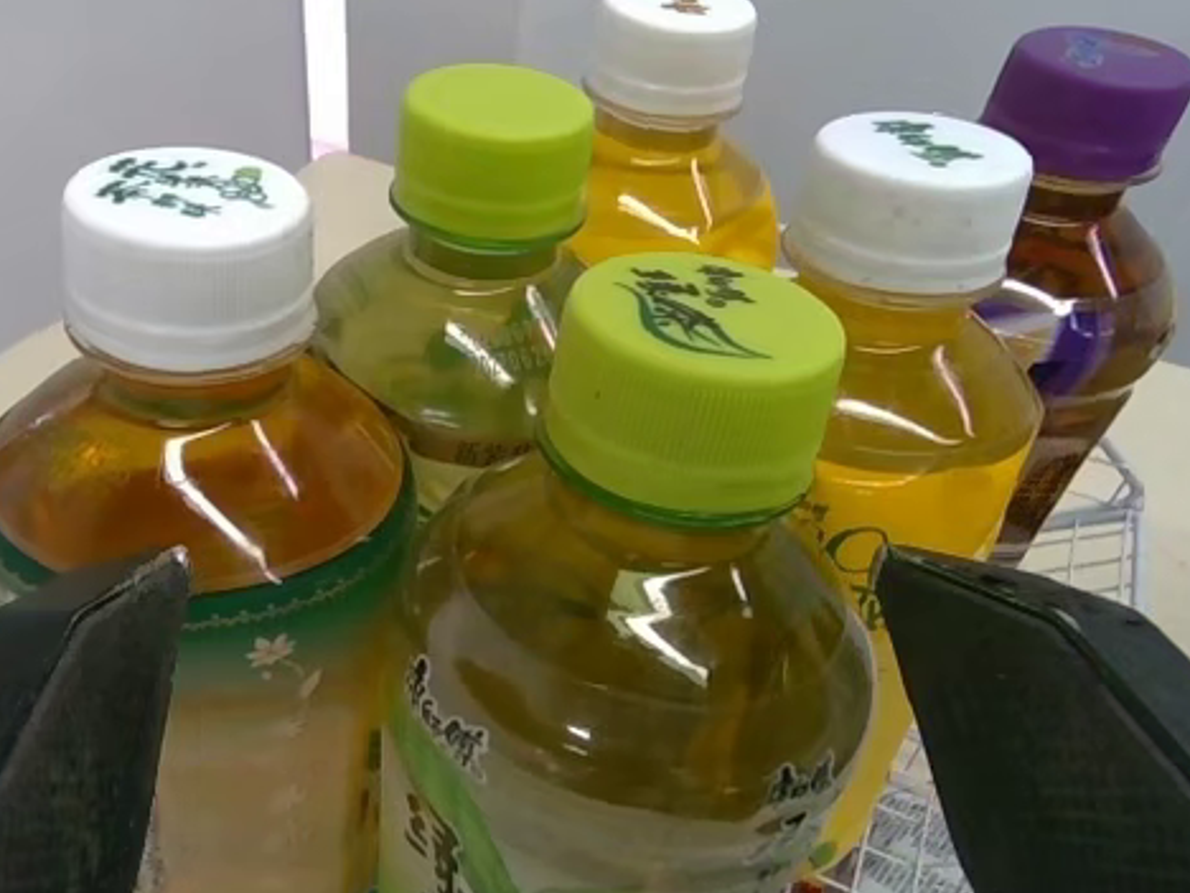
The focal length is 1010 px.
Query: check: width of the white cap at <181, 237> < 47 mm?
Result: Yes
